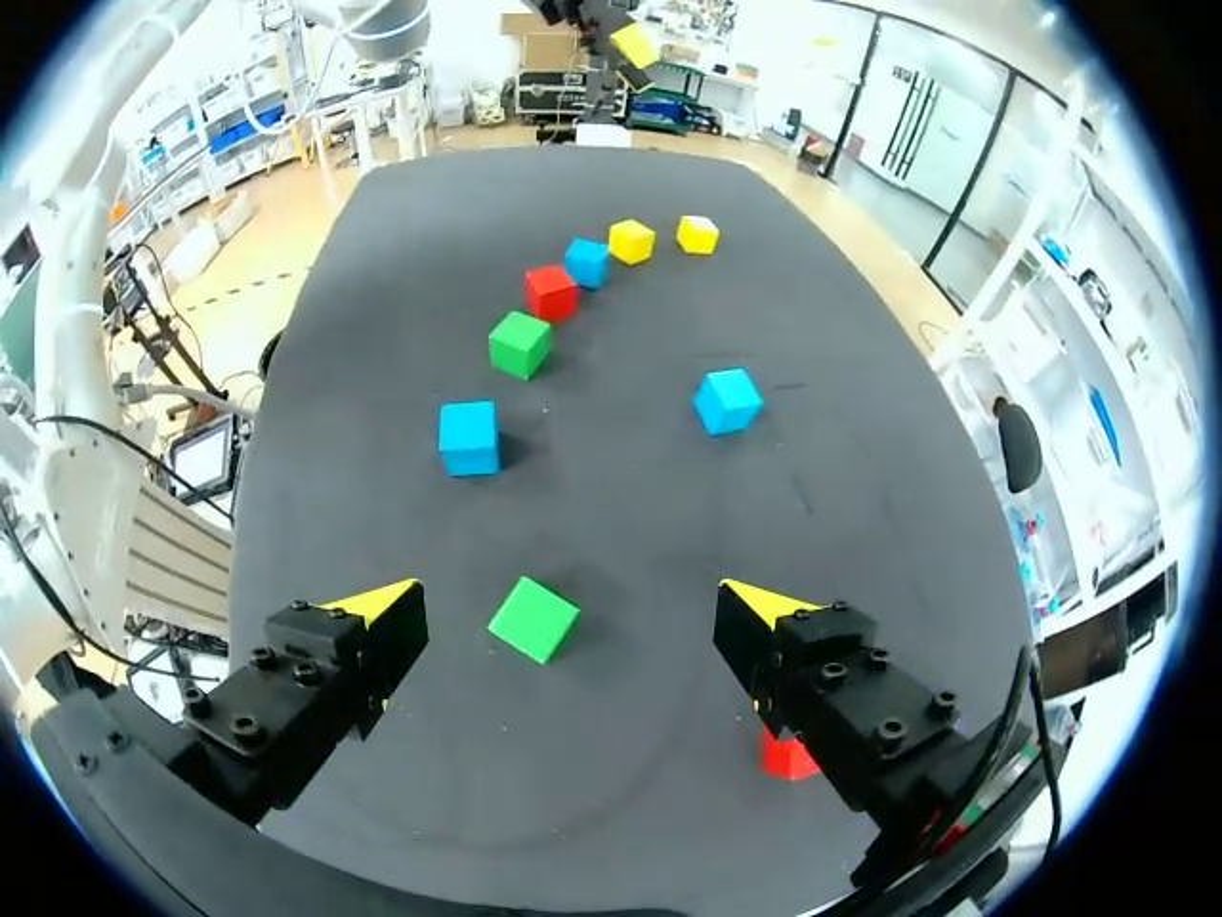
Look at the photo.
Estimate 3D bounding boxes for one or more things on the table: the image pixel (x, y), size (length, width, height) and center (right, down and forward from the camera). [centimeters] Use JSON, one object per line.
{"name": "blue cube", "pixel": [468, 432], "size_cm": [3.1, 3.0, 3.0], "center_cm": [-7.7, -0.9, 21.6]}
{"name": "blue cube", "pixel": [726, 402], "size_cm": [3.4, 3.3, 2.9], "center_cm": [7.5, -3.5, 25.5]}
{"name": "green cube", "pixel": [518, 346], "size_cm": [3.3, 3.2, 2.8], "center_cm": [-5.8, -7.3, 25.5]}

